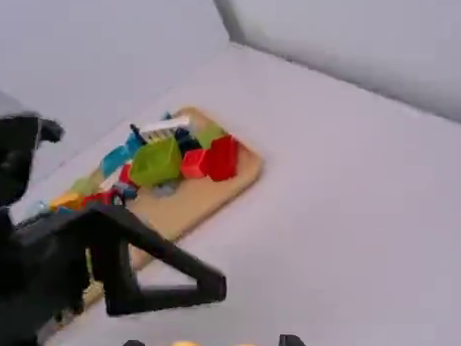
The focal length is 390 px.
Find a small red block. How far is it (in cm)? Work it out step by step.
Pixel: (225, 148)
Opposite edges: (209, 158), (237, 158)
Apparent size = 237 - 209 = 28 px
True size ~ 3.8 cm
Distance from the camera = focal length * true size / apparent size = 390 * 3.8 / 28 = 52.9 cm
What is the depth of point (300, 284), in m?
0.363
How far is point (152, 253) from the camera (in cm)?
19.9
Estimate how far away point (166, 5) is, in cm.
71.2
